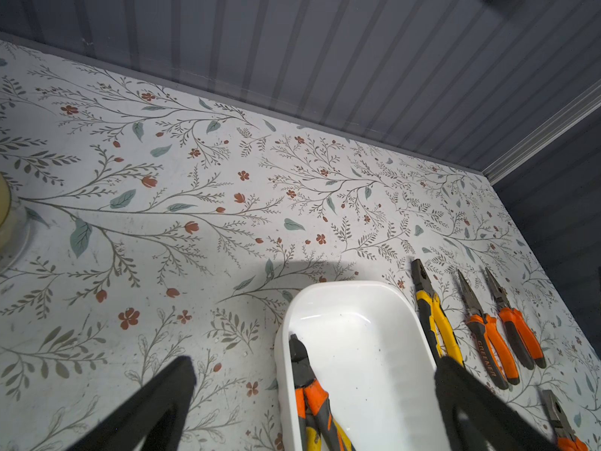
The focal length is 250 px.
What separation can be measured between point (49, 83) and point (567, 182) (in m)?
1.02

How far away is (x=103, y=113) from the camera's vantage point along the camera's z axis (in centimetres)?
33.8

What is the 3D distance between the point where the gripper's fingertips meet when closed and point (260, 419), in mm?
188

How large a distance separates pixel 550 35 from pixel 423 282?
1.686ft

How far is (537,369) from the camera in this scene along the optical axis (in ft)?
1.33

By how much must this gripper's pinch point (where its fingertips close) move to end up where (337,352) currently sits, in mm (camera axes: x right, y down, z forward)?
(39, 89, 199)

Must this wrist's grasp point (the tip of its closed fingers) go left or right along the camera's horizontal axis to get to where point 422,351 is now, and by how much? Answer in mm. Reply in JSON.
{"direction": "right", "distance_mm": 126}

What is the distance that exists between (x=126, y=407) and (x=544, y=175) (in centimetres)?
93.1

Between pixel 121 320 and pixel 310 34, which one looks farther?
pixel 310 34

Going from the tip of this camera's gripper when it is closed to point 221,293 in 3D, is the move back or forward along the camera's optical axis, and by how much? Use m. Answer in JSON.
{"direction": "forward", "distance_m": 0.185}

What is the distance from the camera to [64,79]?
341 millimetres

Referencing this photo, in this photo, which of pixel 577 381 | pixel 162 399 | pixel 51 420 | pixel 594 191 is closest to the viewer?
pixel 162 399

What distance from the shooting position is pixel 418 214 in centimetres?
49.7

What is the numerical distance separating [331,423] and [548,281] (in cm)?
65.0

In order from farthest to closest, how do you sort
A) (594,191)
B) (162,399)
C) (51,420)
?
1. (594,191)
2. (51,420)
3. (162,399)

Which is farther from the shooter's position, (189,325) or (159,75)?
(159,75)

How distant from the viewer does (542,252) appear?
637 mm

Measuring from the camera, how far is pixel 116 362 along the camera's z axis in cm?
22.1

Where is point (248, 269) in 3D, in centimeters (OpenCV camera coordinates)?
(-6.1, 4.9, 30.5)

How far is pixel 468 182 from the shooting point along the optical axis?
2.155 feet

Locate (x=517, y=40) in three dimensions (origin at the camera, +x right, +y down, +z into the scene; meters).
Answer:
(0.413, -0.329, 0.458)

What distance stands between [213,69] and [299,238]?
315 millimetres

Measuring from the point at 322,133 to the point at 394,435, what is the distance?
0.46 m

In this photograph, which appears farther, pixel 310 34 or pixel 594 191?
pixel 594 191

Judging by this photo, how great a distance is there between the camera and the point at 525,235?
676mm

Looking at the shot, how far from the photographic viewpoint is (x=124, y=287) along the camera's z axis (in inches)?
9.84

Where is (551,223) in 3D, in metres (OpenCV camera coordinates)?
(0.656, -0.006, 0.624)
